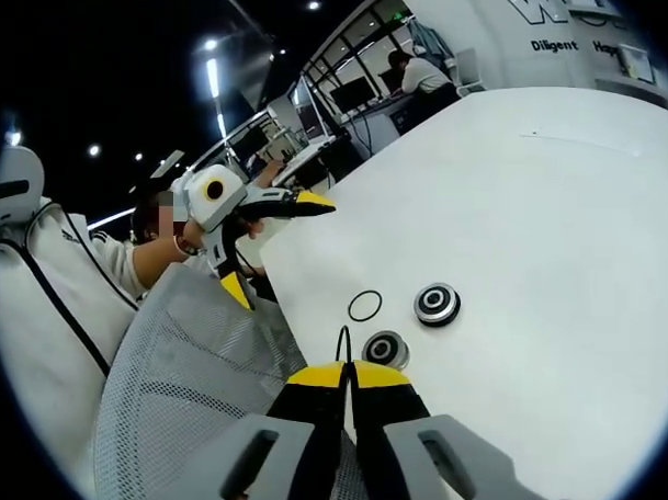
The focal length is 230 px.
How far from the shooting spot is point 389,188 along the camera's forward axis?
1.515 ft

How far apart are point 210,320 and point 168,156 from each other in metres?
5.045

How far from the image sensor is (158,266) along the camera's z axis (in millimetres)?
330

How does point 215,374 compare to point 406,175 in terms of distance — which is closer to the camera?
point 215,374

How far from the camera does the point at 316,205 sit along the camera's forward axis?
0.268 meters

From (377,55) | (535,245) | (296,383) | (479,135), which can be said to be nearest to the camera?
(296,383)

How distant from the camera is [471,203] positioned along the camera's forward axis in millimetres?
284

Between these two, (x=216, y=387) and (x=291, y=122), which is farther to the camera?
(x=291, y=122)

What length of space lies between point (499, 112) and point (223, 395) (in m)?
0.853

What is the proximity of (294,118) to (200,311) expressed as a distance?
18.005ft

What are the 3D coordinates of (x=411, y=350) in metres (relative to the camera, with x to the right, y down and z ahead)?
(0.071, 0.092, 0.190)

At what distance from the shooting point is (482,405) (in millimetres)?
116

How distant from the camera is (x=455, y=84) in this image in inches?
65.56

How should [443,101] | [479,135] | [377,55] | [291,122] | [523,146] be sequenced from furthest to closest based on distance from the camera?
1. [291,122]
2. [377,55]
3. [443,101]
4. [479,135]
5. [523,146]

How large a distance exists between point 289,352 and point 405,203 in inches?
11.92

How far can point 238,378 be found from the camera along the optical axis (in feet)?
0.688

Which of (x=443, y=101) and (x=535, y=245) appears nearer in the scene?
(x=535, y=245)

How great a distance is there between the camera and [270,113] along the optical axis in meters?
4.645

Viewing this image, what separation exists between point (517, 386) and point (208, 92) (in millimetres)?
4496

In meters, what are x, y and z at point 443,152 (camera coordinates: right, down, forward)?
(0.245, -0.219, 0.449)

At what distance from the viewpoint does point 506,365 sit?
12.6 centimetres

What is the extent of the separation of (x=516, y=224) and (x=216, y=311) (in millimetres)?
392

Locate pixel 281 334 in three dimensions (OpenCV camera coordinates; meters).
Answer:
(-0.079, 0.126, 0.323)
